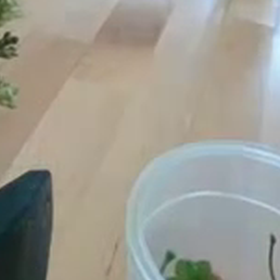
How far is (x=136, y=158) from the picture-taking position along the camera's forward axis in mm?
381

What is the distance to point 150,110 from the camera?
422mm

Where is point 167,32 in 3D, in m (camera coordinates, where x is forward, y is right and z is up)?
(0.511, 0.024, 0.093)

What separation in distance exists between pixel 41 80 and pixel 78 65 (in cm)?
3.5

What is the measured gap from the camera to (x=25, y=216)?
90 mm

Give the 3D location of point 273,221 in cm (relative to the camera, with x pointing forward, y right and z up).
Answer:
(28.9, 6.3, -3.8)

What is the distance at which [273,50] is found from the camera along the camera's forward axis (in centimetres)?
52.2

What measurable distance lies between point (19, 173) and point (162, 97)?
13.2 centimetres

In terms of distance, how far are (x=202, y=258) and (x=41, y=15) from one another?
27.4 centimetres

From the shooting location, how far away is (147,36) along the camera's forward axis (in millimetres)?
498

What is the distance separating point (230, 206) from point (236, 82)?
0.665 feet

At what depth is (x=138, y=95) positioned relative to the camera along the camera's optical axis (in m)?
0.433

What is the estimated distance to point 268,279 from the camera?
11.75 inches

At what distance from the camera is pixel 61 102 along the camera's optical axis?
0.407m

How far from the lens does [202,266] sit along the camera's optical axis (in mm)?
276

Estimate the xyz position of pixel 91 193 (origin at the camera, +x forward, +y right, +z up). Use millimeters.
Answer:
(350, -28, -30)
